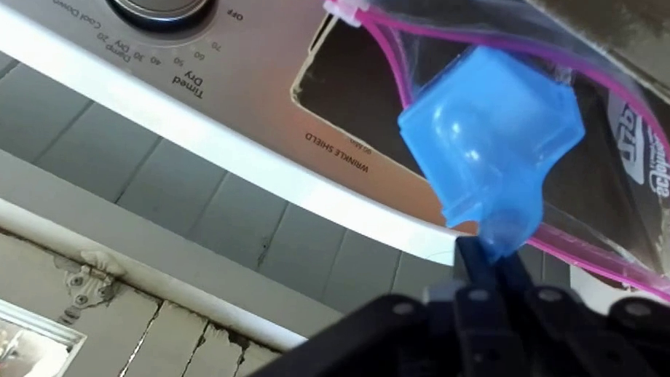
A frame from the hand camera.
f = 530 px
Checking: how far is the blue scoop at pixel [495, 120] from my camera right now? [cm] 15.2 centimetres
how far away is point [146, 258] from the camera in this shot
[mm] 522 millimetres
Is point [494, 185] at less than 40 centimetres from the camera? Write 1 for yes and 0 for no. 1
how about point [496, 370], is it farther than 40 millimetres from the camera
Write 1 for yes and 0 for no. 1
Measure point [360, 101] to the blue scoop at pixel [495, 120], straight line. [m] 0.125 metres
